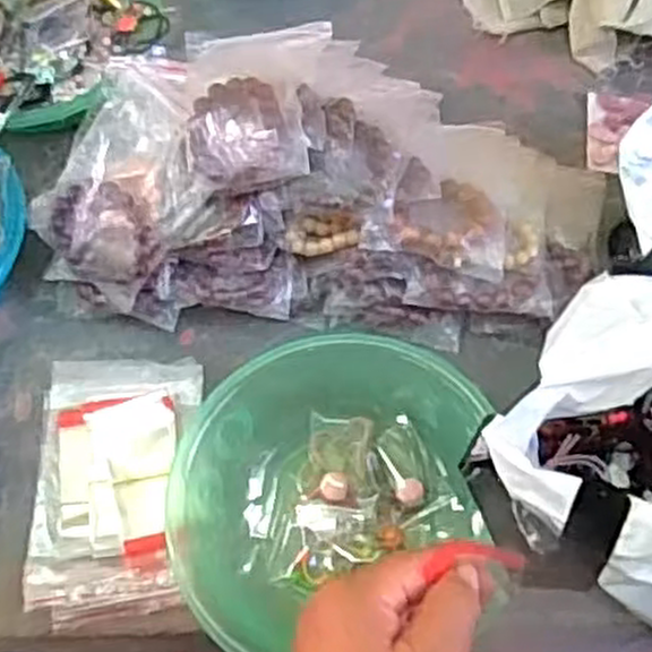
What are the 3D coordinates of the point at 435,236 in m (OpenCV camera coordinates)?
(0.084, -0.069, 0.665)

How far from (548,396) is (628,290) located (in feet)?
0.603

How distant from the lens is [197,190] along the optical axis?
26.56 inches

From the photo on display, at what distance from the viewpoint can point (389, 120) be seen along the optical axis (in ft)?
2.276

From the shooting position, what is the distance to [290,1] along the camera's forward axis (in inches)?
34.51

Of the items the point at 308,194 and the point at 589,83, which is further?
the point at 589,83

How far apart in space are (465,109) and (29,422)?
48.3 cm

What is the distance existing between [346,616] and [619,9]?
682mm

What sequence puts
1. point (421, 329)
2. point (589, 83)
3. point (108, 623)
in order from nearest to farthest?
point (108, 623) < point (421, 329) < point (589, 83)

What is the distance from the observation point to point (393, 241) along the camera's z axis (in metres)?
0.674

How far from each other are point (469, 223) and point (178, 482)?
0.287 meters

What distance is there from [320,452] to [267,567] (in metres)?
0.091

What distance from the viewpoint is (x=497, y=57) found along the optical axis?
2.820 feet

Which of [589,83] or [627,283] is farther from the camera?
[589,83]

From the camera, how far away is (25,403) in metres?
0.718

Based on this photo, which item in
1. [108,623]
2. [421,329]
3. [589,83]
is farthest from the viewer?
[589,83]

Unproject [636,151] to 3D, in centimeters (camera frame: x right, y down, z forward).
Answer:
(23.8, -13.4, 65.8)

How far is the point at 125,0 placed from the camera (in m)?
0.800

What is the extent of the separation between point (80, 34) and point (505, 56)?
0.406m

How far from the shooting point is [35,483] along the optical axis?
0.682 meters

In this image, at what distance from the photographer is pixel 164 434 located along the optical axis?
67.9cm

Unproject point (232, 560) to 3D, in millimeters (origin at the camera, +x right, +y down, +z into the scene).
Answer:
(-66, 166, 635)

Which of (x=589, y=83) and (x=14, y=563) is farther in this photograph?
(x=589, y=83)
